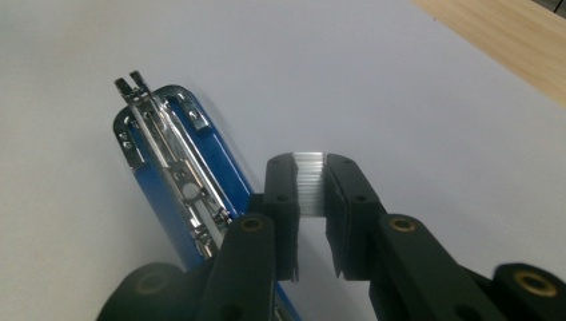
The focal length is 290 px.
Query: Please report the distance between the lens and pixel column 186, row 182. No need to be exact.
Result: approx. 0.14 meters
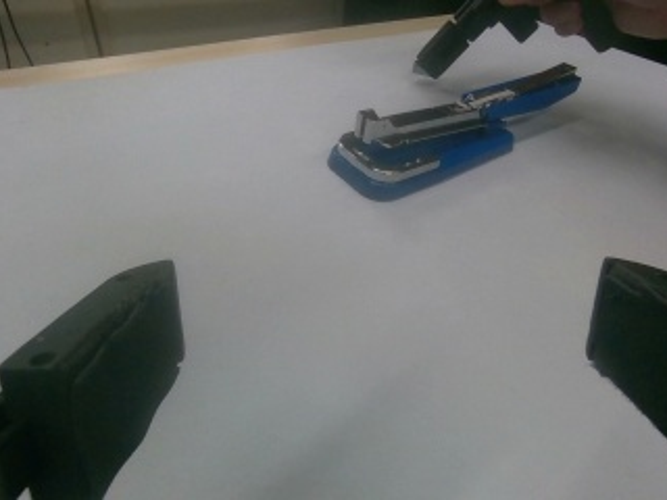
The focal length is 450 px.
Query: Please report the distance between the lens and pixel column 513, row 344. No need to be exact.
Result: approx. 0.19 meters
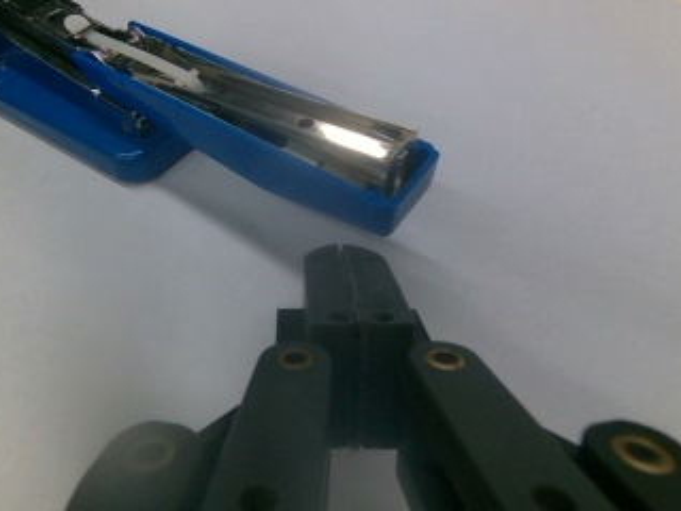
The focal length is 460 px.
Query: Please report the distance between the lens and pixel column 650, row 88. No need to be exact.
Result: approx. 0.19 meters
